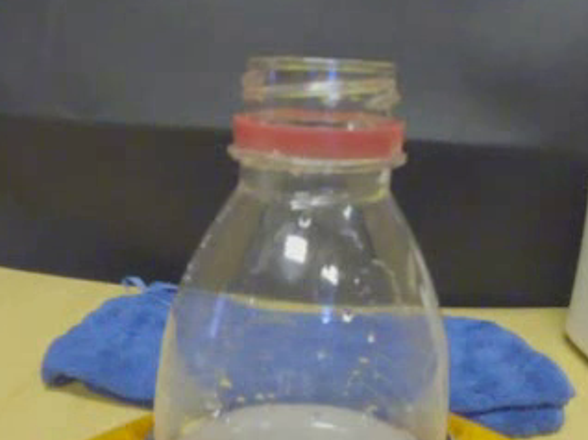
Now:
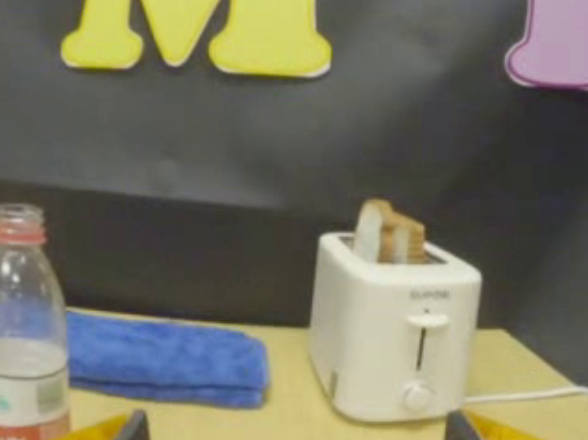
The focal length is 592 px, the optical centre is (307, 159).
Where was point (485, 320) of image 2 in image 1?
out of view
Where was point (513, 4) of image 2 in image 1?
out of view
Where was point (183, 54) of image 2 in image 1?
out of view
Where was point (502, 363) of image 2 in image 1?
out of view
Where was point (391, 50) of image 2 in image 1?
out of view
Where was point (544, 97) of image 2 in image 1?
out of view
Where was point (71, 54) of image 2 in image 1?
out of view
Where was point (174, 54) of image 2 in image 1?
out of view
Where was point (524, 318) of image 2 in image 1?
out of view
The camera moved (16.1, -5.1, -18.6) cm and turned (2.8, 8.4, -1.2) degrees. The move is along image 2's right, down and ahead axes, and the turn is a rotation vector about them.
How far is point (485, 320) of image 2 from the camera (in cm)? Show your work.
Same point in image 1: out of view, so can't triangulate
Depth by eye ≈ 74.2 cm
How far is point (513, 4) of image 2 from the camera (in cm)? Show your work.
Same point in image 1: out of view, so can't triangulate
Depth by eye ≈ 65.8 cm
